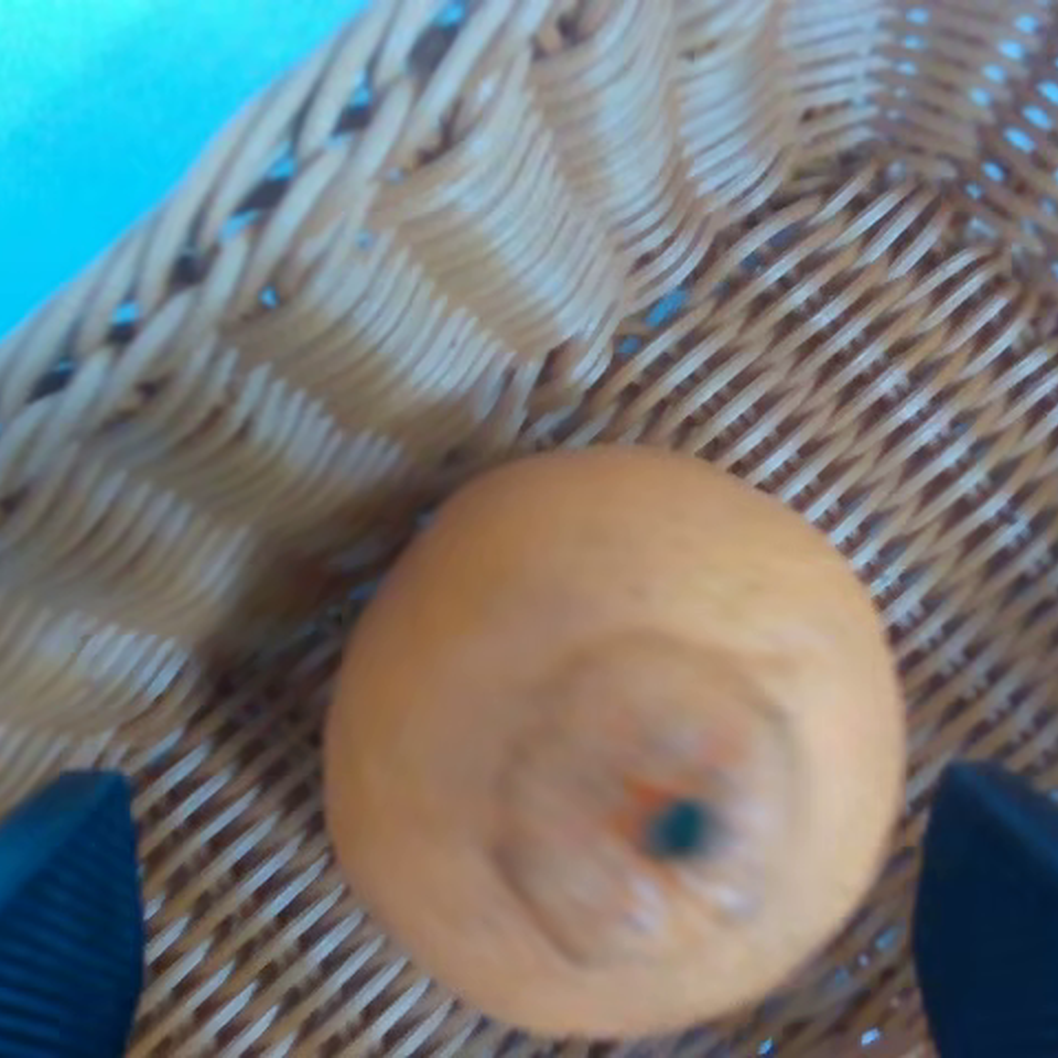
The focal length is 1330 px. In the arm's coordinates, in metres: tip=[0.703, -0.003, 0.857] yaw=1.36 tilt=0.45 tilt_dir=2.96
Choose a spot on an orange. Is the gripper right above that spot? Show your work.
Orange: at (618, 739)
Where the gripper would land: (527, 813)
Error right in the picture ~ 0.010 m
Error up in the picture ~ 0.008 m
Picture right, in the arm's axes = (cos(yaw), sin(yaw)) = (cos(1.36), sin(1.36)) = (0.209, 0.978)
Picture up, in the arm's axes = (-sin(yaw), cos(yaw)) = (-0.978, 0.209)
Move = error right * picture right + error up * picture up = 0.010 * (0.209, 0.978) + 0.008 * (-0.978, 0.209) = (-0.006, 0.011) m
New position = tip + move = (0.703, -0.003) + (-0.006, 0.011) = (0.697, 0.008) m
Distance to move = sqrt((-0.006)**2 + 0.011**2) = 0.013 m
Lined up (within 0.02 m)? 0.013 < 0.02, so yes
